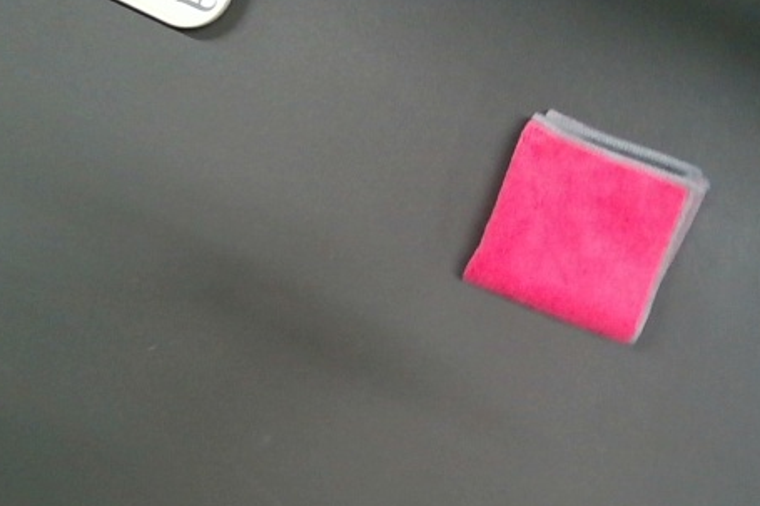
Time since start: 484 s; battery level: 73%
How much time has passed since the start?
484 s have passed since the start.
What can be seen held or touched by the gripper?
Nothing that can be seen.
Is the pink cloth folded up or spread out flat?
The pink cloth is folded up.
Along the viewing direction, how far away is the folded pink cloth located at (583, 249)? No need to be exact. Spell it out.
sixteen inches
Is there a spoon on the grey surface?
No, there is no spoon in view.
